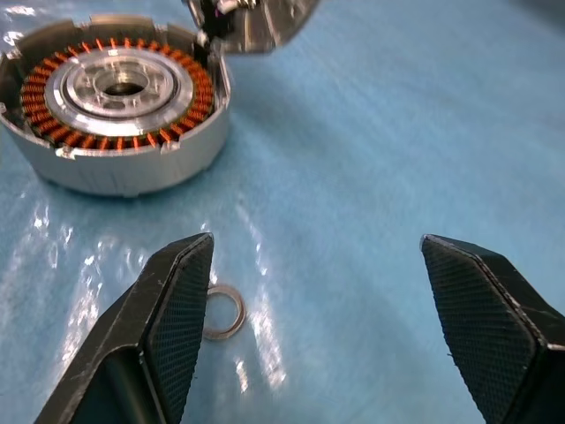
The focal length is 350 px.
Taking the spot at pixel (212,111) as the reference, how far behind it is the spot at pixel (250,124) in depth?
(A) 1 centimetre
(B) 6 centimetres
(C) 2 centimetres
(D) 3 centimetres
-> D
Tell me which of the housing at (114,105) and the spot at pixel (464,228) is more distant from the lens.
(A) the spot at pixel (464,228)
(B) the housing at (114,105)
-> A
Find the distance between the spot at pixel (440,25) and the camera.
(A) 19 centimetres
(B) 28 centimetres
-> B
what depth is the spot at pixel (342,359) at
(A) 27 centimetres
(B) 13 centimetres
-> B
